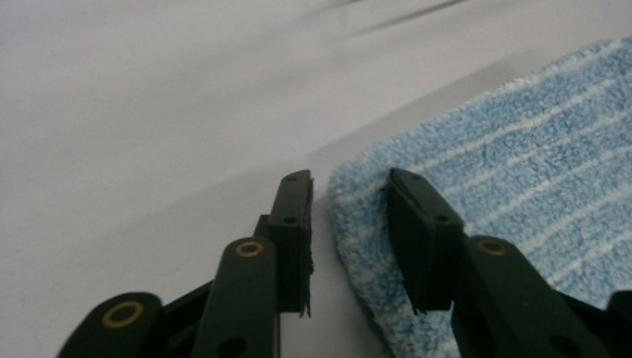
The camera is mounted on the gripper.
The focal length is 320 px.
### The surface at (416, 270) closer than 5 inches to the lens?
Yes.

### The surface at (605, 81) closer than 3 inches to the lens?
No.

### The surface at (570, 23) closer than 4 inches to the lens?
No.

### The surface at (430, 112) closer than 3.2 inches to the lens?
No.

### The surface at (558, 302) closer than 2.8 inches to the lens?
Yes.

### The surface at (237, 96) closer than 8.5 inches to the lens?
Yes.

